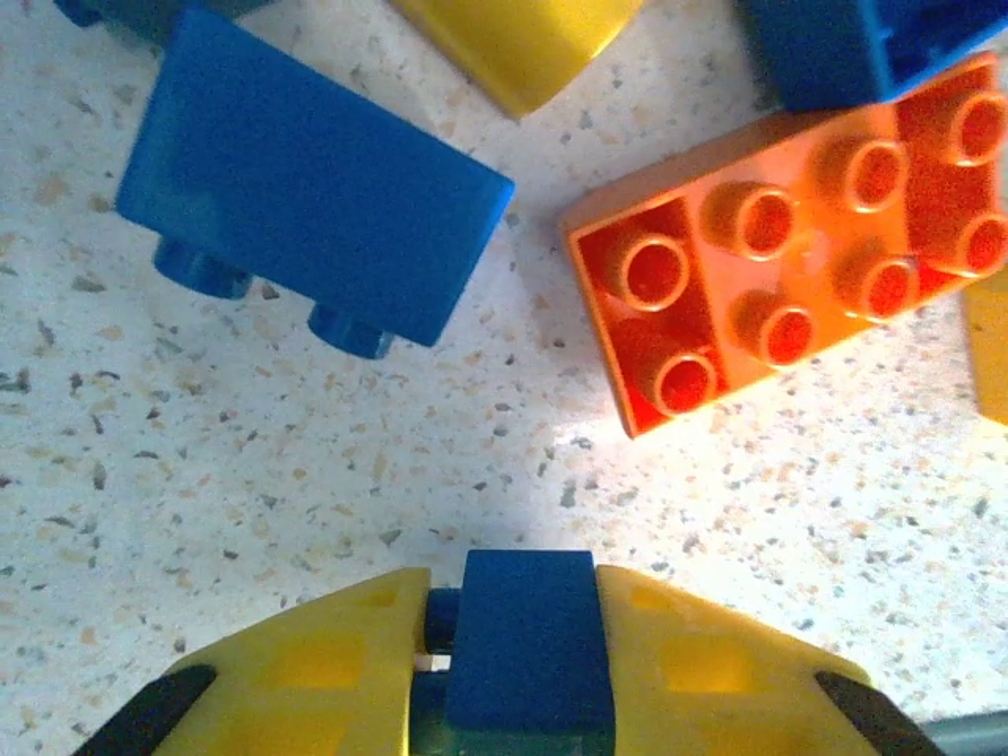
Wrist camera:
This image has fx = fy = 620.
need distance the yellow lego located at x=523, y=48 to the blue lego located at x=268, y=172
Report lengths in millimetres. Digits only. 37
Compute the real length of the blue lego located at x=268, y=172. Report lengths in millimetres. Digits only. 31
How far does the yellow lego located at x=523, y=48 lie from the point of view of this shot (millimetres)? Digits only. 73
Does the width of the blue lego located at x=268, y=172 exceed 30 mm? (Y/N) N.
